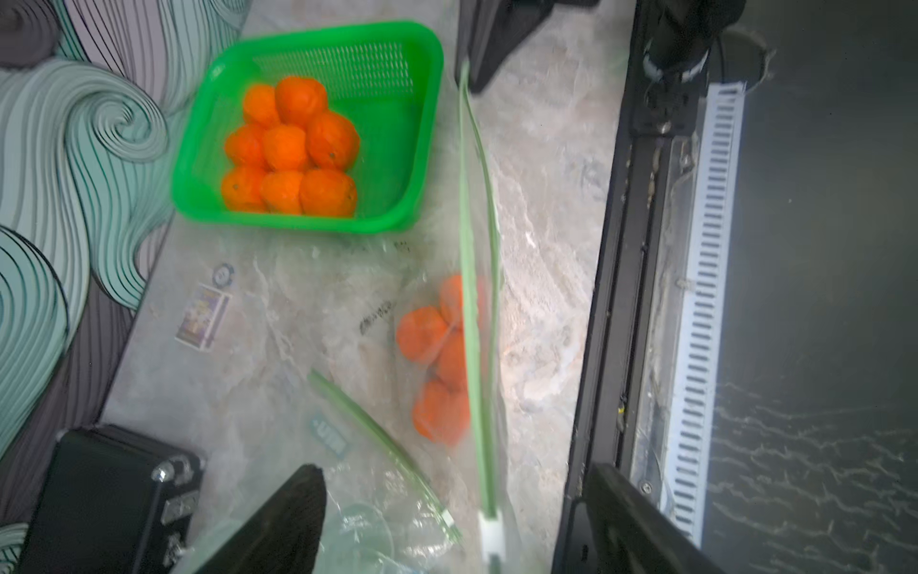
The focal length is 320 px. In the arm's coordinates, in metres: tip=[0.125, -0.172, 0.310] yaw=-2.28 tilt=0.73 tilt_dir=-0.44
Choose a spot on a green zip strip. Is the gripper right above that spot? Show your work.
Green zip strip: pixel (323, 385)
Where the gripper would land: (513, 397)
Offset right in the picture ≈ -0.256 m
Offset up in the picture ≈ 0.013 m
Picture right, in the arm's axes = (cos(yaw), sin(yaw)) = (cos(-2.28), sin(-2.28)) = (-0.651, -0.759)
Picture up, in the arm's axes = (-sin(yaw), cos(yaw)) = (0.759, -0.651)
Move = offset right × picture right + offset up × picture up = -0.256 × (-0.651, -0.759) + 0.013 × (0.759, -0.651) = (0.177, 0.186) m
New position = tip + move = (0.125, -0.172) + (0.177, 0.186) = (0.302, 0.014) m
Distance to move = √(0.177² + 0.186²) = 0.257 m
Lined up (within 0.02 m)? 0.257 ≥ 0.02, so no
